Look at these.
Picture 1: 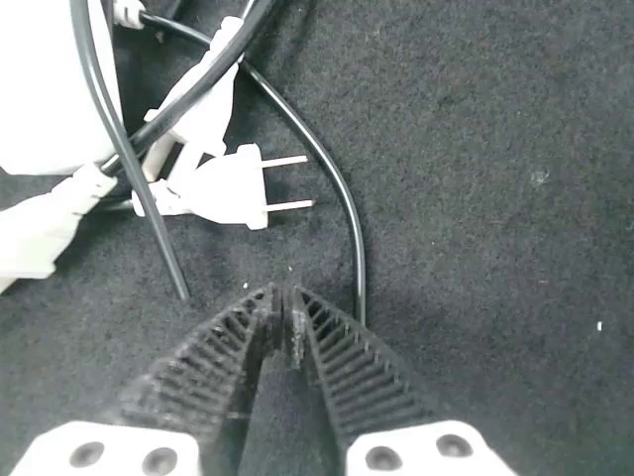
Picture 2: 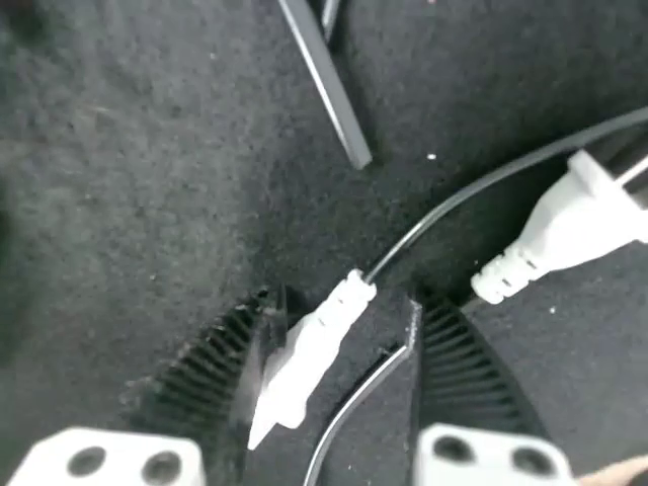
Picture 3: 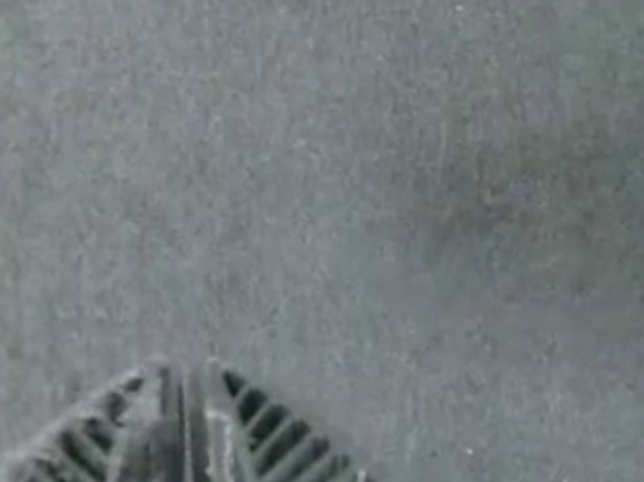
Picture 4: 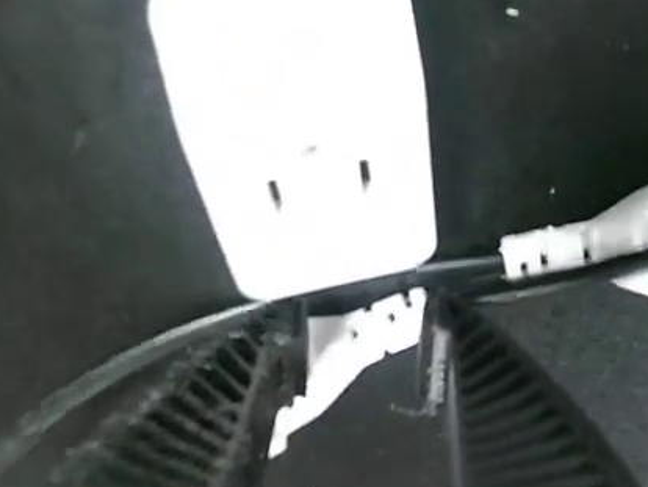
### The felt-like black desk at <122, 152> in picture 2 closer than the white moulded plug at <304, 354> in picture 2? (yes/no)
Yes

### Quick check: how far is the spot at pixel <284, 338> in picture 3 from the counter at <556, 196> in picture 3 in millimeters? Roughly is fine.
61 millimetres

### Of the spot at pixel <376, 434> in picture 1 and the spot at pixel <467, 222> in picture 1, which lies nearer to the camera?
The spot at pixel <376, 434> in picture 1

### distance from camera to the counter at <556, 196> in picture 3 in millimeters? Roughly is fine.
189 millimetres

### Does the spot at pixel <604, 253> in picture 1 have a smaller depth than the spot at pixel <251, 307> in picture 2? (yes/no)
No

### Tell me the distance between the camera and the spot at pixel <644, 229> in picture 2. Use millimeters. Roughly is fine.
93 millimetres

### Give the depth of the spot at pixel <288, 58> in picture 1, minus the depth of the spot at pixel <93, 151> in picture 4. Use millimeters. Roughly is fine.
26 millimetres

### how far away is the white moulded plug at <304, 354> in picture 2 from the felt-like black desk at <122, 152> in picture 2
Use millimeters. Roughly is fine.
65 millimetres

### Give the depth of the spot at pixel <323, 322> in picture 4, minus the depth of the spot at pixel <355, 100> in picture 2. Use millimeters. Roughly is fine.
42 millimetres

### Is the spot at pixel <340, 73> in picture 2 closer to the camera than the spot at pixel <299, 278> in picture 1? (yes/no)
Yes

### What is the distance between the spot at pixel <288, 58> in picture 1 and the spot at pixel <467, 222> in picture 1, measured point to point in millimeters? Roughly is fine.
74 millimetres

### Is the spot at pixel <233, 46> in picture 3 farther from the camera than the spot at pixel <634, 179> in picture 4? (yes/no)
Yes

